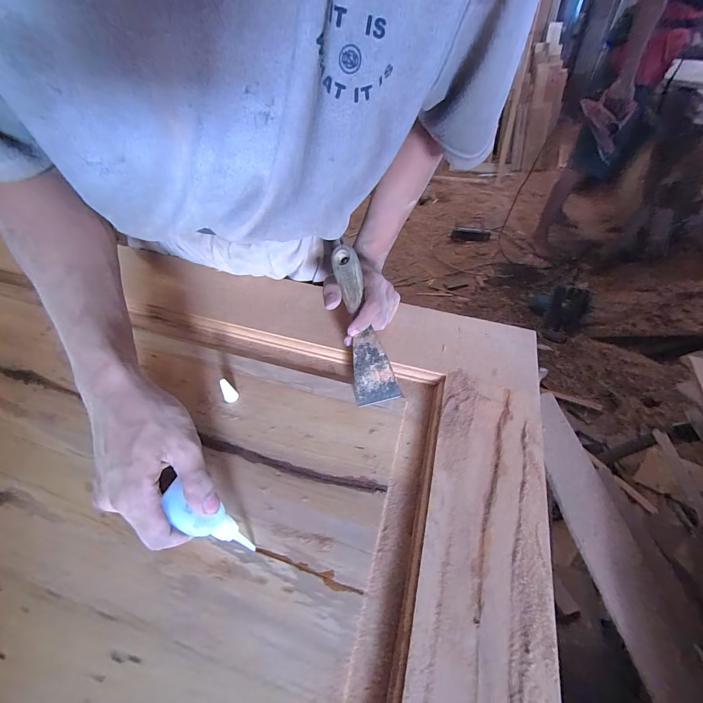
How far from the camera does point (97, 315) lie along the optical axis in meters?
0.26

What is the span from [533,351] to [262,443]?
0.33m

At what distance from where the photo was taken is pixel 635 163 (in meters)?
1.88

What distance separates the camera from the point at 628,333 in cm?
139.0

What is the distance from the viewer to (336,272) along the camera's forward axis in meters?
0.38

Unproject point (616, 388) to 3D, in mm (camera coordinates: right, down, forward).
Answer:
(1020, 141, 1275)

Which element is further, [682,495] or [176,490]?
[682,495]

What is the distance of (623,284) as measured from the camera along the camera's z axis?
1613 millimetres

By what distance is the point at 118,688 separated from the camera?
0.23 m

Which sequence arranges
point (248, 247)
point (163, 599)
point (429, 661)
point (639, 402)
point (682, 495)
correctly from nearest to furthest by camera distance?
point (429, 661)
point (163, 599)
point (248, 247)
point (682, 495)
point (639, 402)

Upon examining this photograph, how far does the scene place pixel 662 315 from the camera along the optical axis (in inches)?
51.88

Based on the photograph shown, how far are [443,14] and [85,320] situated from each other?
317mm

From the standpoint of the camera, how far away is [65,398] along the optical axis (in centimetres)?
36.8

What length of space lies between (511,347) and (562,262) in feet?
6.44

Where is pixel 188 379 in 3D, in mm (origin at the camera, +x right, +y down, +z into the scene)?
(-187, 33, 379)

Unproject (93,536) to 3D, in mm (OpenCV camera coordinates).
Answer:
(-223, 160, 286)

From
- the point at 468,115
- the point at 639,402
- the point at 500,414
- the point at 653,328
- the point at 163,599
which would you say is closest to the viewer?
the point at 163,599

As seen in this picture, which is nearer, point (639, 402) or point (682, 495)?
point (682, 495)

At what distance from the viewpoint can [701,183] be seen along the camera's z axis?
131.7cm

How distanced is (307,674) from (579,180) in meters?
2.71

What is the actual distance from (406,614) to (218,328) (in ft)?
1.18

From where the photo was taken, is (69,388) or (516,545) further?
(69,388)

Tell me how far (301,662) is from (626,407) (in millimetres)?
1415
